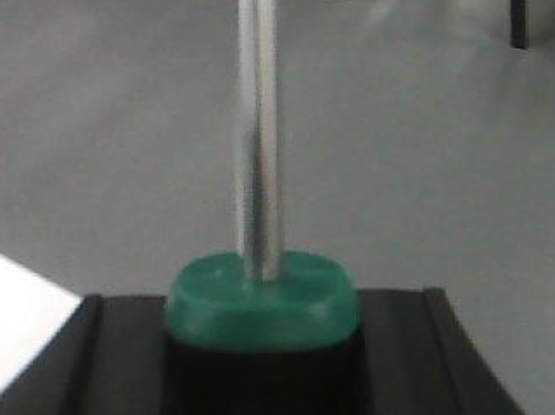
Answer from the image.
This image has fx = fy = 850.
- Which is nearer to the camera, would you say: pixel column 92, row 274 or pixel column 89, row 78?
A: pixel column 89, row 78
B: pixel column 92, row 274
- B
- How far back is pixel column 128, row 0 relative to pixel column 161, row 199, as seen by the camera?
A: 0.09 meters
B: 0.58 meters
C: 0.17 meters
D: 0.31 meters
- B
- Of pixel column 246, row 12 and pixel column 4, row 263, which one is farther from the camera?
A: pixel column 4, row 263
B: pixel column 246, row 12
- A
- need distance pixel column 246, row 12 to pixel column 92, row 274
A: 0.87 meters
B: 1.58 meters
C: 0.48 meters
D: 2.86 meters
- B
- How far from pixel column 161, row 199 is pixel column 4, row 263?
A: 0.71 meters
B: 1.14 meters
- B
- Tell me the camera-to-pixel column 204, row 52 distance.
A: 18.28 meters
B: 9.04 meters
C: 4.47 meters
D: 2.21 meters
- D
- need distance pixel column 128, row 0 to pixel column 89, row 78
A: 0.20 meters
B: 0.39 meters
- B
